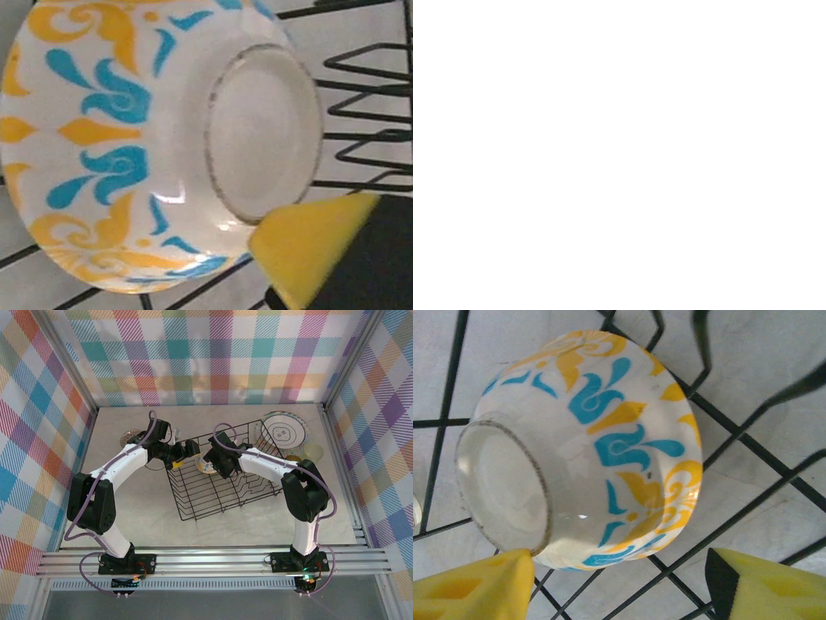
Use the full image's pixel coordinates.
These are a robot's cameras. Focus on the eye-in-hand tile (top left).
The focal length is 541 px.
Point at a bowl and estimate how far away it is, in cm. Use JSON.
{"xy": [150, 118], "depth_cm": 14.0}
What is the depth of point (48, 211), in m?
0.157
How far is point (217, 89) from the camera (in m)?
0.143
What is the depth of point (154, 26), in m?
0.141
